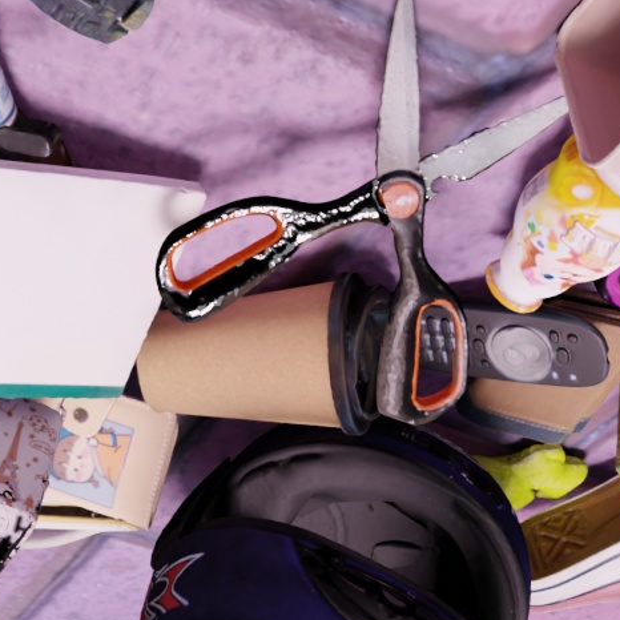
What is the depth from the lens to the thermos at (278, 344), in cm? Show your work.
Edges: (143, 342), (377, 368)
True span across the line of sight ≈ 13.6 cm
Span in the image = √((377 - 143)² + (368 - 342)²) = 235 px
Focal length ≈ 1220 px
Distance from the camera = focal length × true span / span in the image = 1220 × 13.6 / 235 = 70.6 cm
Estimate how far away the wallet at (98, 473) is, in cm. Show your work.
Edges: (128, 399), (92, 533)
True span across the line of sight ≈ 8.6 cm
Span in the image = √((128 - 92)² + (533 - 399)²) = 139 px
Distance from the camera = focal length × true span / span in the image = 1220 × 8.6 / 139 = 75.5 cm
